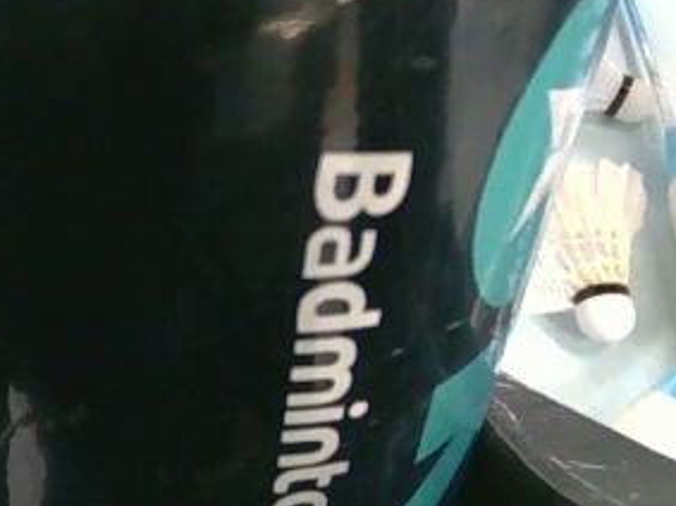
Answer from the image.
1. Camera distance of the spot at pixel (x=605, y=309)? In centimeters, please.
The spot at pixel (x=605, y=309) sits about 49.3 centimeters away.
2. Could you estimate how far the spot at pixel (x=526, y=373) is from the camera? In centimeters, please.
Its depth is about 47.6 centimeters.
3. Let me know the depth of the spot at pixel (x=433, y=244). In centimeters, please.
Depth: 6.9 centimeters.
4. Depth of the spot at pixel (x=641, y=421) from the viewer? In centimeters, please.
Estimated at 41.0 centimeters.
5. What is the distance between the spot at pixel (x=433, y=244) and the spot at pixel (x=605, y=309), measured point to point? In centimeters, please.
Roughly 44.2 centimeters in a straight line.
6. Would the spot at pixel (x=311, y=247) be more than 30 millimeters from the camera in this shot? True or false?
true
